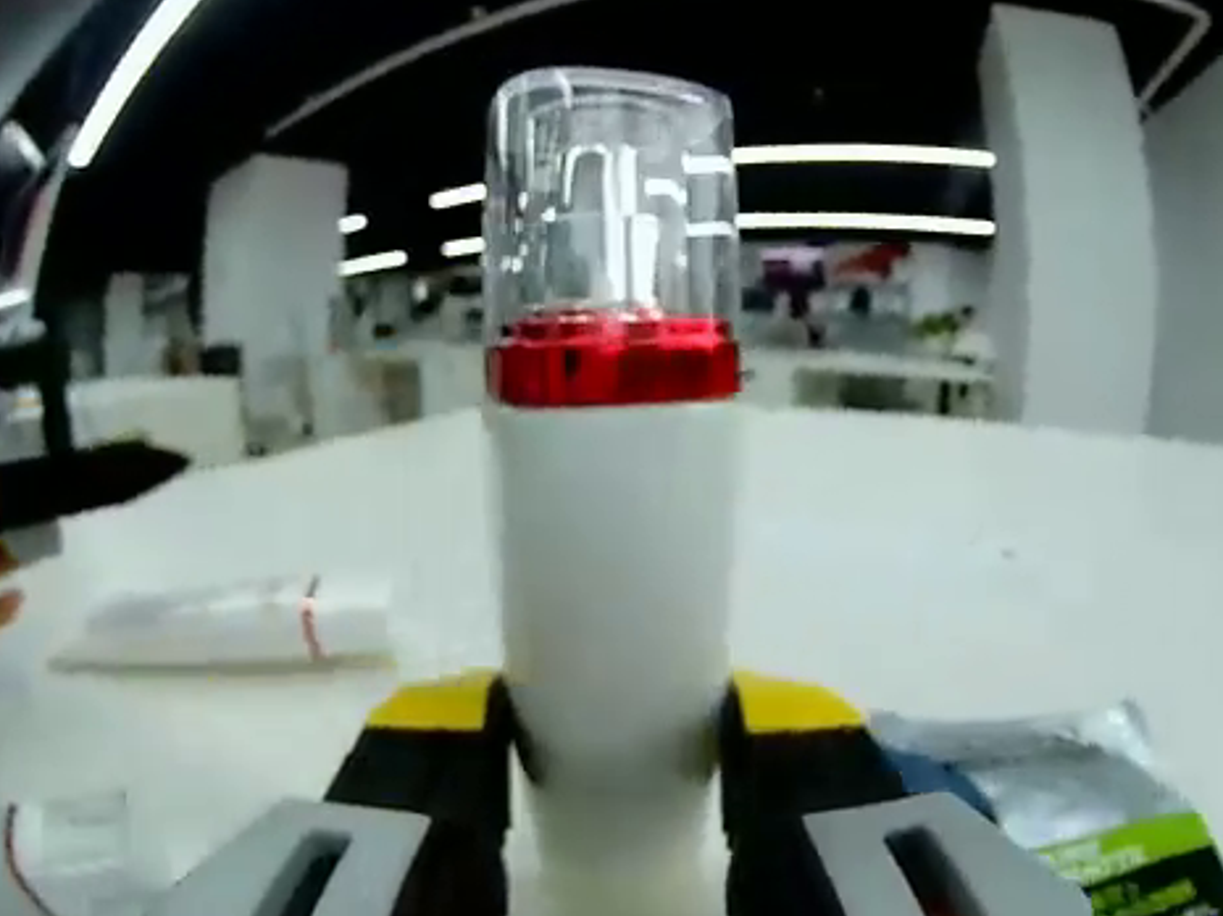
(1) Does the white bottle near (608, 225) fit in 0.07 m of space side to side?
[a] Yes
[b] No
Solution: [a]
